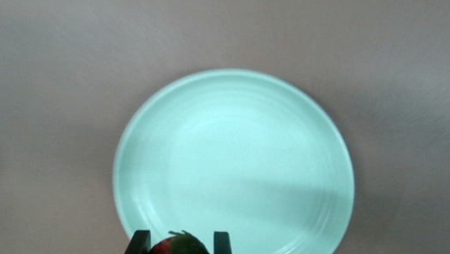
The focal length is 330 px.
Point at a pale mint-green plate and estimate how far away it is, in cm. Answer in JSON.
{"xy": [230, 151], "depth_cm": 28.8}
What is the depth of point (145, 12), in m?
0.281
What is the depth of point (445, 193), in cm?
27.3
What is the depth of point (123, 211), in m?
0.293
